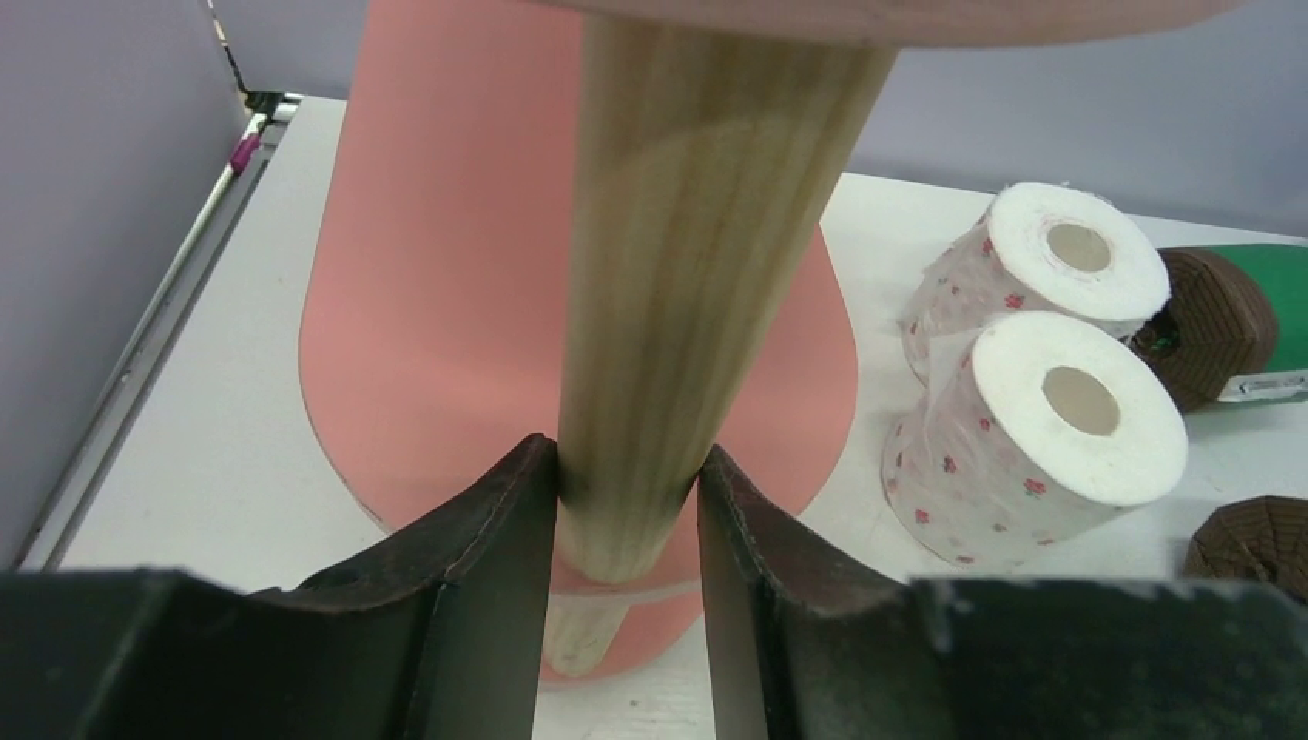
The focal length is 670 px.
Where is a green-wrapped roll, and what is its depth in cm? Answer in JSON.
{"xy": [1223, 343], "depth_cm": 41.0}
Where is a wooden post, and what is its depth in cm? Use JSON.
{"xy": [724, 114], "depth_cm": 6.4}
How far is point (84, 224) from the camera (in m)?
0.398
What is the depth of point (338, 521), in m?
0.363
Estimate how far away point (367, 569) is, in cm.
7.7
